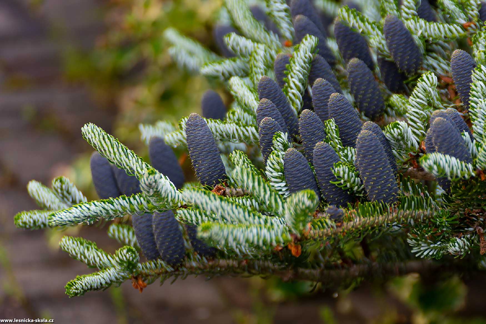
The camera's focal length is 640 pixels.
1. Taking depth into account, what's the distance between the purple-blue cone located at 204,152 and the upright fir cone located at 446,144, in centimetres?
Approximately 19.1 centimetres
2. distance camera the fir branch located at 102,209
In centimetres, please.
Approximately 49.5 centimetres
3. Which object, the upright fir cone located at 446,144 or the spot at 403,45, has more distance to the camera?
The spot at 403,45
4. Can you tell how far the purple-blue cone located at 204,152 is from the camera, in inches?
Approximately 20.9 inches
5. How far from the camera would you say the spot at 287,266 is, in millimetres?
Approximately 576 millimetres
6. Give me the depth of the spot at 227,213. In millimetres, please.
Approximately 483 millimetres
